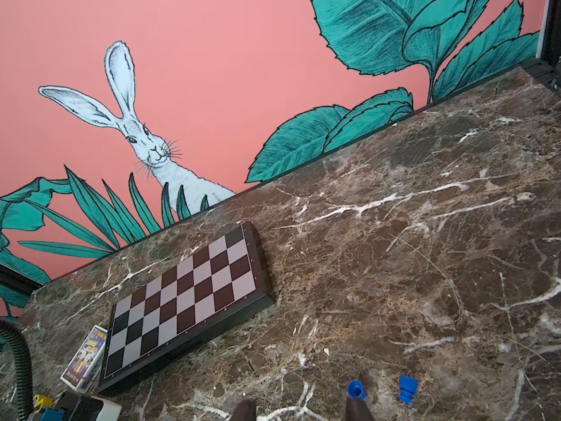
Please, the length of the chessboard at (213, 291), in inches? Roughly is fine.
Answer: Roughly 11 inches at its longest.
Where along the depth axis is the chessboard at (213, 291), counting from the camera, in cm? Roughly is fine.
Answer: The chessboard at (213, 291) sits about 42 centimetres away.
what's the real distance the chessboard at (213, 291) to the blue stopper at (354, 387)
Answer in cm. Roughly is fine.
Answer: Somewhere around 23 centimetres.
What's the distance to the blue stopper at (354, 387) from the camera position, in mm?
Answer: Close to 292 millimetres.
